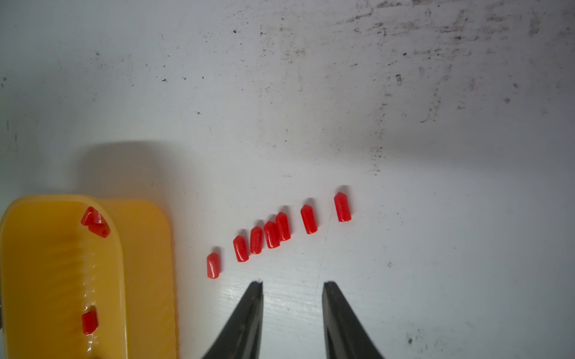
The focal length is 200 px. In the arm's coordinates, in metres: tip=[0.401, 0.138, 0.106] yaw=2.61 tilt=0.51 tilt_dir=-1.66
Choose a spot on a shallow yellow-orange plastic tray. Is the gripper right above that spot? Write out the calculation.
Shallow yellow-orange plastic tray: at (69, 272)
Going straight down, the gripper lands at: (313, 234)
Offset right in the image ≈ -0.301 m
Offset up in the image ≈ -0.060 m
Image right, in the arm's axes = (cos(yaw), sin(yaw)) = (cos(2.61), sin(2.61)) = (-0.862, 0.507)
Image up, in the arm's axes = (-sin(yaw), cos(yaw)) = (-0.507, -0.862)
Move = offset right · image right + offset up · image up = -0.301 · (-0.862, 0.507) + (-0.060) · (-0.507, -0.862) = (0.290, -0.101) m
New position = tip + move = (0.401, 0.138) + (0.290, -0.101) = (0.691, 0.037) m
Distance to move = √(0.290² + (-0.101)²) = 0.307 m
Lined up (within 0.02 m)? 0.307 ≥ 0.02, so no
